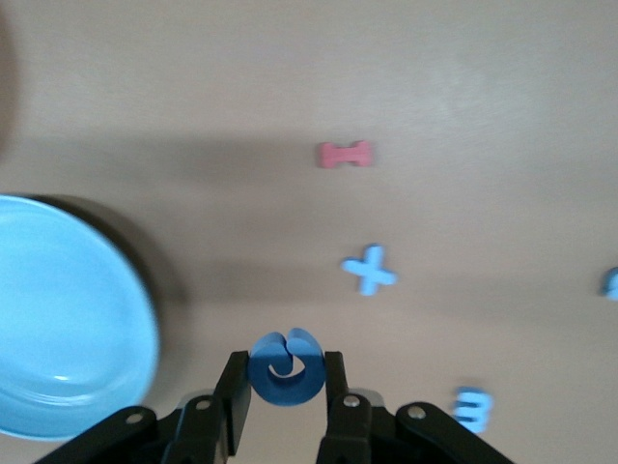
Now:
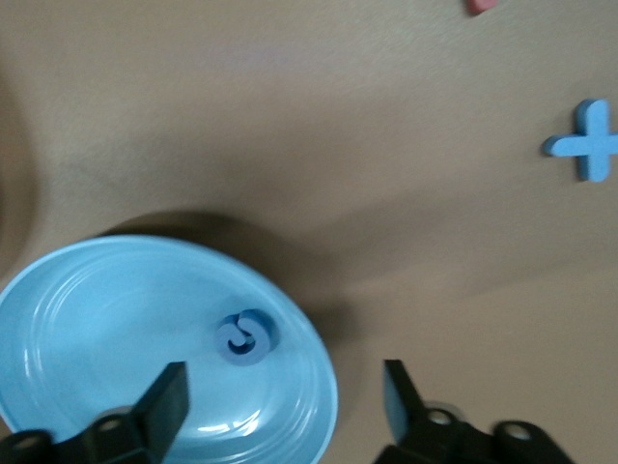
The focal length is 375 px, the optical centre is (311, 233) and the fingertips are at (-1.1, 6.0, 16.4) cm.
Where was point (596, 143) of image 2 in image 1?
[371, 270]
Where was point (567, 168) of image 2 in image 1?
[351, 281]
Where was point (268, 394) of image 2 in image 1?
[105, 357]
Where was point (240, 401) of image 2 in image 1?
[78, 356]
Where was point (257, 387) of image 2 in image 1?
[96, 350]
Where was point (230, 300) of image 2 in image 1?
[105, 277]
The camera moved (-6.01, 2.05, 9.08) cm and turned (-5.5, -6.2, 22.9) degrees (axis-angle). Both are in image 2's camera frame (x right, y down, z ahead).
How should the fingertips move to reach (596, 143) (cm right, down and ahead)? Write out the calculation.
Match in image 1: (371, 270)
Lens distortion: small
Without the rotation = (371, 270) rotated by (5.5, 6.2, -22.9) degrees = (415, 200)
Disparity in x = 415 − 596 = -181 px
Pixels from centre = 415 − 311 = 104 px
Depth = (focal length × move right − pixels from centre × move ahead) / disparity = (375 × (-6.01) − 104 × 9.08) / (-181) = (-2253.75 − 944.32) / (-181) = -3198.07 / (-181) = 17.7 cm
Right of the camera ≈ 13.7 cm
Down from the camera ≈ -4.3 cm
From the fingertips = (right, down, depth) − fingertips = (13.7, -4.3, 17.7) − (-1.1, 6.0, 16.4) = (14.8, -10.3, 1.3) cm
Would closing now pinch that exact spot? no
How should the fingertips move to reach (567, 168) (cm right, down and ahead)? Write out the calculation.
Match in image 1: (351, 281)
Lens distortion: small
Without the rotation = (351, 281) rotated by (5.5, 6.2, -22.9) degrees = (400, 219)
Disparity in x = 400 − 567 = -167 px
Pixels from centre = 400 − 311 = 89 px
Depth = (focal length × move right − pixels from centre × move ahead) / disparity = (375 × (-6.01) − 89 × 9.08) / (-167) = (-2253.75 − 808.12) / (-167) = -3061.87 / (-167) = 18.3 cm
Right of the camera ≈ 12.7 cm
Down from the camera ≈ -3.2 cm
From the fingertips = (right, down, depth) − fingertips = (12.7, -3.2, 18.3) − (-1.1, 6.0, 16.4) = (13.8, -9.2, 1.9) cm
Would closing now pinch that exact spot? no
